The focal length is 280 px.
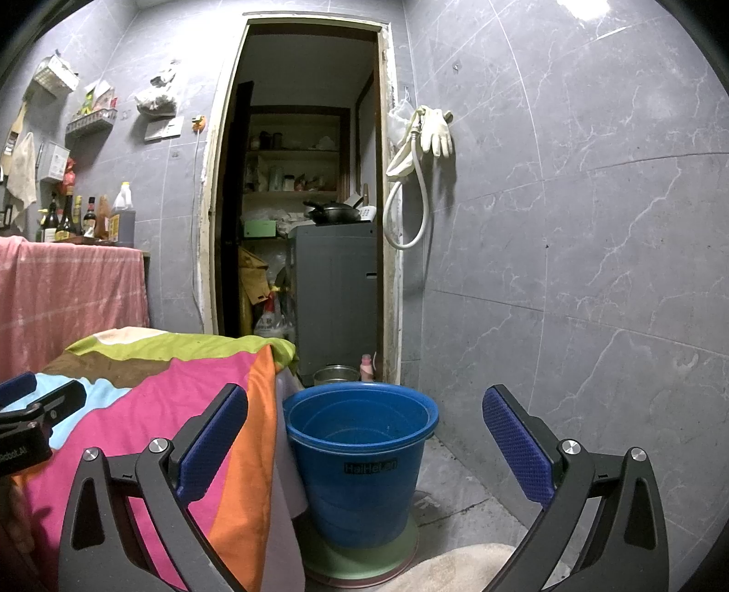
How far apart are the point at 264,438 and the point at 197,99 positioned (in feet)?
3.956

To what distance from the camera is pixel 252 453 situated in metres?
0.234

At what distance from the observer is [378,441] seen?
0.551 m

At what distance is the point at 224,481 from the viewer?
19.0 centimetres

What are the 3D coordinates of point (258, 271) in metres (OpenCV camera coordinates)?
(-0.724, -0.169, 1.826)

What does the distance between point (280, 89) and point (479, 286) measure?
2100 millimetres

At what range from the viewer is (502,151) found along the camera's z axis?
1.984ft

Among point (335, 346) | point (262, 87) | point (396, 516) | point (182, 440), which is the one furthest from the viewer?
point (262, 87)

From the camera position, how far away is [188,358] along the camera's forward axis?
41.5 centimetres

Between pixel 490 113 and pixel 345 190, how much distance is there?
1680 mm

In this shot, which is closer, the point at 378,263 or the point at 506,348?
the point at 506,348

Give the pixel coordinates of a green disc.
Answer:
[364,560]

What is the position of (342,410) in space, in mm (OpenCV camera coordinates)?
(-45, 240, 557)

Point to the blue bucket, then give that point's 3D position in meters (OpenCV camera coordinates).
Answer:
[360, 461], at (-0.005, 0.218, 0.325)

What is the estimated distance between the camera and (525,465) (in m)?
0.070

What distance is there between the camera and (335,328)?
1403 mm

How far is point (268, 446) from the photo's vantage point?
262mm

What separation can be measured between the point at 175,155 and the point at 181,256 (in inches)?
15.66

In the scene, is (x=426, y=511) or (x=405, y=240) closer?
(x=426, y=511)
